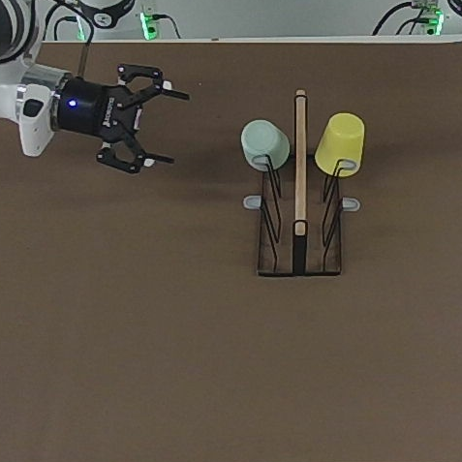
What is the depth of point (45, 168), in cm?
105.5
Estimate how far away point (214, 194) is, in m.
1.03
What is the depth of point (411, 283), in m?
0.94
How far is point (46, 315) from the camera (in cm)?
89.8
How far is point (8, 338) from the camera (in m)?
0.88
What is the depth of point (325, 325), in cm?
89.8
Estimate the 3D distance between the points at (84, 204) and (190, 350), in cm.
32.1
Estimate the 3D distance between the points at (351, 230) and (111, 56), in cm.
61.3
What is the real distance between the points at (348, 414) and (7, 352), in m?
0.50
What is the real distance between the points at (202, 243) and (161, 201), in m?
0.11
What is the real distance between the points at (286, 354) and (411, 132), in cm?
47.3
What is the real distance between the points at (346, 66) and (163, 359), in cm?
66.2
